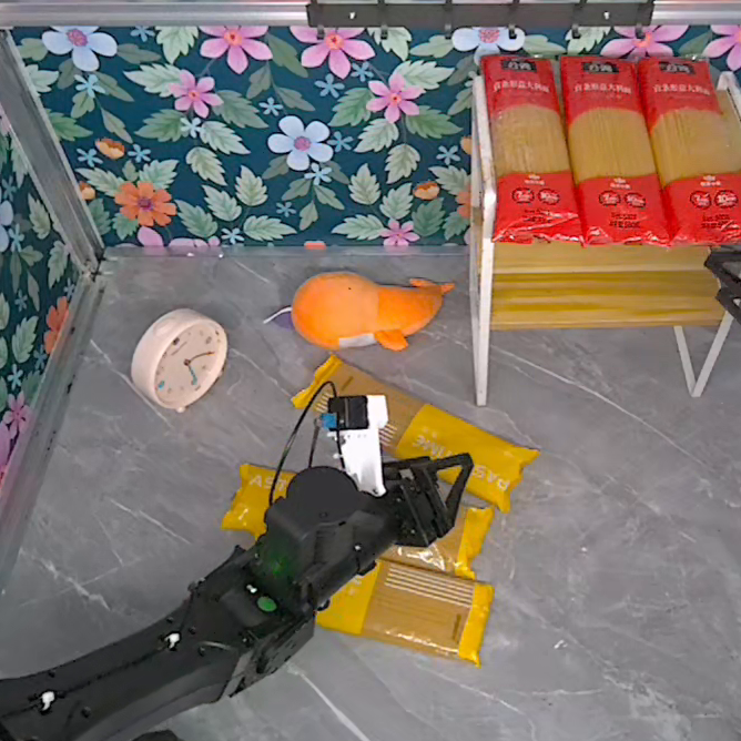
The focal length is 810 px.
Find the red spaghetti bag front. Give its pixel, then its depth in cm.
(536, 201), 77.2 cm
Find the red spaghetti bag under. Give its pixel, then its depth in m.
(609, 124), 0.850 m
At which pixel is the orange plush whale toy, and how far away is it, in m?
(331, 308), 1.075 m
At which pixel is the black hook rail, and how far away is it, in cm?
(379, 18), 93.3 cm
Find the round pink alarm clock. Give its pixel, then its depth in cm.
(181, 357), 101.7 cm
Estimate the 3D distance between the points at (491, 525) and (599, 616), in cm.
15.4
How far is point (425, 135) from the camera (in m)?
1.118
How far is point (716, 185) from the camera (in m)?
0.786
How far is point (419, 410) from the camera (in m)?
1.029
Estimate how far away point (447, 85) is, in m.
1.047
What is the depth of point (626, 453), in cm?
102.9
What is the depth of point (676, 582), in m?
0.913
